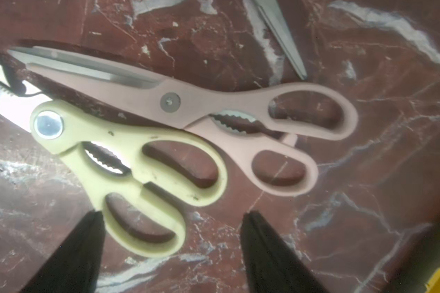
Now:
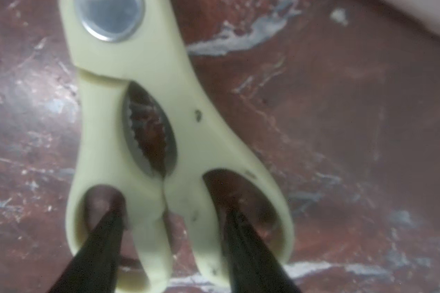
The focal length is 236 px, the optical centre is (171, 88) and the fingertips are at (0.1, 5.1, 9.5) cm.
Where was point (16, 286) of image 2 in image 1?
out of view
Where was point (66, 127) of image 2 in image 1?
out of view
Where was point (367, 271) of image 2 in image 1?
[193, 258]
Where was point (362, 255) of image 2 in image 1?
[185, 246]
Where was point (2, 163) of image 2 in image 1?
out of view
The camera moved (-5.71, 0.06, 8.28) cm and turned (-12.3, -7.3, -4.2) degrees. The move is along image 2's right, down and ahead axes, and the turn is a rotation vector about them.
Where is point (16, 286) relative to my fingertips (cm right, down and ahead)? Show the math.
In image 1: out of view, so can't triangulate
Depth by eye ≈ 11.8 cm
Right of the camera ≈ -7.8 cm
Down from the camera ≈ 9.3 cm
From the fingertips = (right, down, depth) − fingertips = (-7.8, 9.3, 11.8) − (0.1, 5.1, 9.5) = (-7.9, 4.2, 2.3) cm
If I closed now, would that point be between the fingertips? no
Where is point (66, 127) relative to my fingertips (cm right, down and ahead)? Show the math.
In image 1: out of view, so can't triangulate
Depth by eye ≈ 8.0 cm
Right of the camera = (x − centre x) × depth / focal length = (66 − 171) × 8.0 / 236 = -3.6 cm
Down from the camera = (y − centre y) × depth / focal length = (127 − 88) × 8.0 / 236 = 1.3 cm
From the fingertips = (right, down, depth) − fingertips = (-3.6, 1.3, 8.0) − (0.1, 5.1, 9.5) = (-3.7, -3.8, -1.5) cm
If I closed now, would that point be between the fingertips? no
